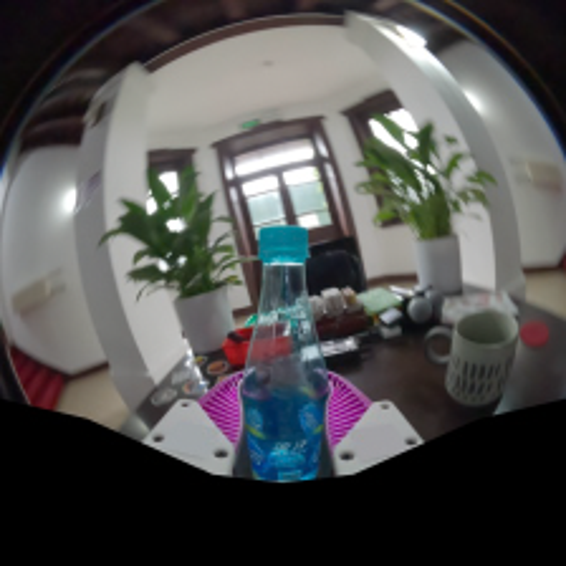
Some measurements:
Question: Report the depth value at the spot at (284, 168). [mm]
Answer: 3391

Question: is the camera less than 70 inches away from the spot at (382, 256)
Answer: nope

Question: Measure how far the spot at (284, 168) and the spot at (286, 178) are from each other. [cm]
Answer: 19.1

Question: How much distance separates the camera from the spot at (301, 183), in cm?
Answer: 343.8

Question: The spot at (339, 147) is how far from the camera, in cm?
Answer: 299.5

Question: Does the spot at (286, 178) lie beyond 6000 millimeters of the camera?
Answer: nope

